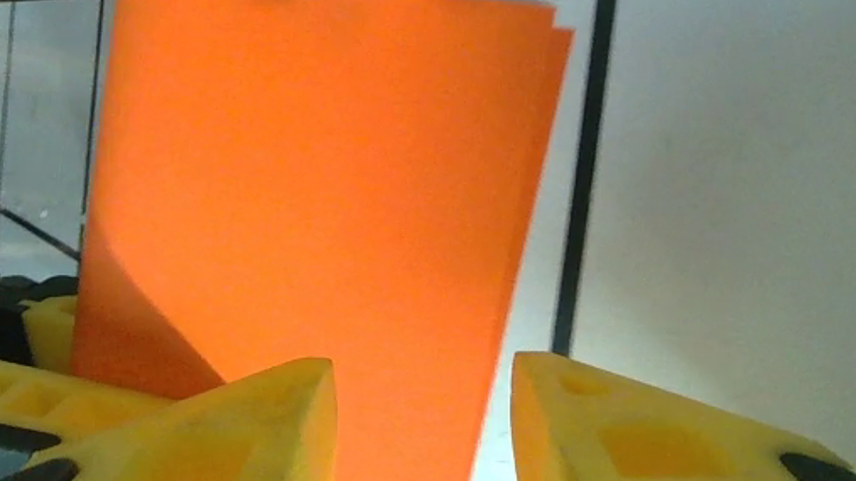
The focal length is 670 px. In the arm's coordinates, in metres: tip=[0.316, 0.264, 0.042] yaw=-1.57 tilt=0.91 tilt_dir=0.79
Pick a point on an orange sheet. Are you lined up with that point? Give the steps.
Orange sheet: at (323, 144)
Going straight down, the gripper lands at: (542, 356)
Error right in the picture: about -0.033 m
Error up in the picture: about 0.038 m
Picture right, in the arm's axes = (cos(yaw), sin(yaw)) = (cos(-1.57), sin(-1.57)) = (0.001, -1.000)
Picture up, in the arm's axes = (-sin(yaw), cos(yaw)) = (1.000, 0.001)
Move = error right * picture right + error up * picture up = -0.033 * (0.001, -1.000) + 0.038 * (1.000, 0.001) = (0.038, 0.033) m
Goal = tip + move = (0.316, 0.264) + (0.038, 0.033) = (0.354, 0.297) m
Length of the move = sqrt(0.038^2 + 0.033^2) = 0.050 m
Lined up (within 0.02 m)? 0.050 >= 0.02, so no
